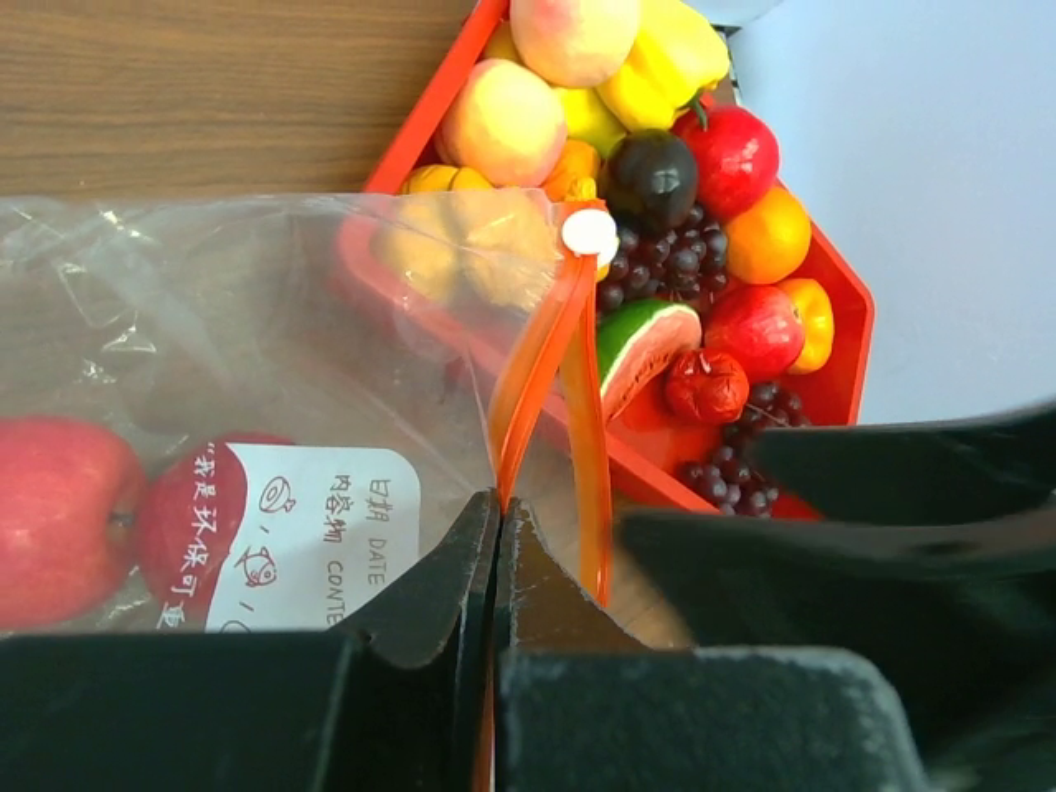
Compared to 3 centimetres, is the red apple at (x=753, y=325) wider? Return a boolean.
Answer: true
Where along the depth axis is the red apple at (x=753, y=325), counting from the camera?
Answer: It's about 49.5 centimetres away.
